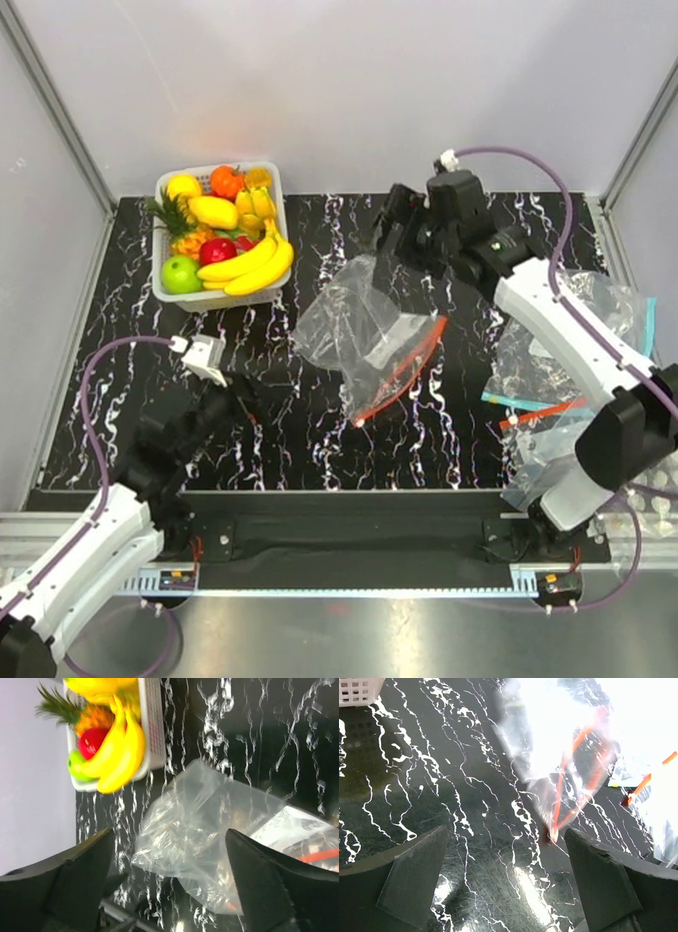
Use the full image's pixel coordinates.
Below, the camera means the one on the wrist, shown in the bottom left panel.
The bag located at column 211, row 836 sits 410 millimeters from the camera.
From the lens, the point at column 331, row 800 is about 296 millimeters away.
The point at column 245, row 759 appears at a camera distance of 365 millimeters.
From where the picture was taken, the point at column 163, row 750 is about 448 millimeters away.
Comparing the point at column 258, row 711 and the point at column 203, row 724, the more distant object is the point at column 203, row 724.
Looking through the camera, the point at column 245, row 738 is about 363 millimeters away.
